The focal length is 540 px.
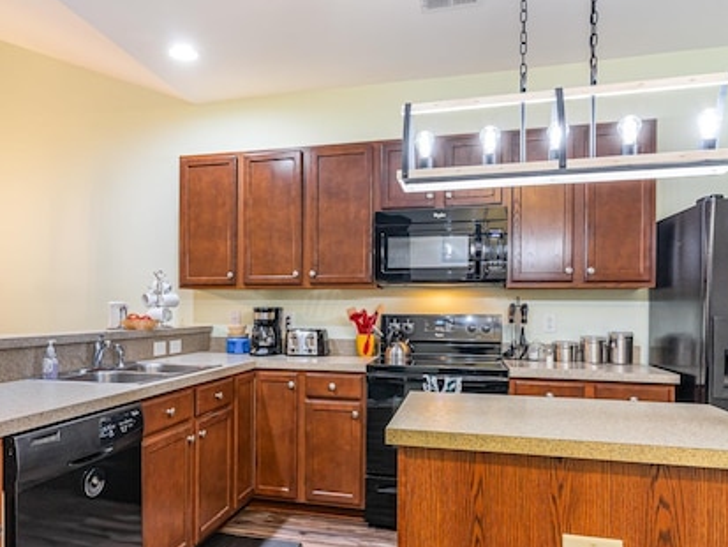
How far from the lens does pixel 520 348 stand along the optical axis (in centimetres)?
363

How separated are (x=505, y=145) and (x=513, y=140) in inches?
3.8

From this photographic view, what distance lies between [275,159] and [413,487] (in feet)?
9.01

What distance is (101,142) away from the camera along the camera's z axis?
4409 mm

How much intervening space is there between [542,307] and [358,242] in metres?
1.29

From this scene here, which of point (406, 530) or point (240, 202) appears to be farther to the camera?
point (240, 202)

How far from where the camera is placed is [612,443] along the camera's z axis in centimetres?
136

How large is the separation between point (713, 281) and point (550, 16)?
160 cm

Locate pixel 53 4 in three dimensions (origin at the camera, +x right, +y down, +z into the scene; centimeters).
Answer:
(-171, -147, 289)

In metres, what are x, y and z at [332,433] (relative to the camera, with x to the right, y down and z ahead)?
(-0.20, 0.98, 3.24)

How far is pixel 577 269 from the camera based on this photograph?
3.37m

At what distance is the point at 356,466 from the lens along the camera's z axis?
3.20 metres

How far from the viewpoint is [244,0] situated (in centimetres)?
282

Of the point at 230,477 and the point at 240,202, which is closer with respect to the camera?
the point at 230,477

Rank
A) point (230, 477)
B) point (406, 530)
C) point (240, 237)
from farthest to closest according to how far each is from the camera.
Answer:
point (240, 237) → point (230, 477) → point (406, 530)

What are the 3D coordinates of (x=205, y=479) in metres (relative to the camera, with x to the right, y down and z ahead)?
(-0.83, 1.08, 2.69)

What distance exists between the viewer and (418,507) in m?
1.45

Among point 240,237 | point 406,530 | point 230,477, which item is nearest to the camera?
point 406,530

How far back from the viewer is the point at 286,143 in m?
4.06

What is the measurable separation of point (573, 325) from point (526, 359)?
0.40 metres

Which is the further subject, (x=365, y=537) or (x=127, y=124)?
(x=127, y=124)

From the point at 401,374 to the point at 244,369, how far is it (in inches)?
37.1

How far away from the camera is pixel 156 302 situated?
3313mm
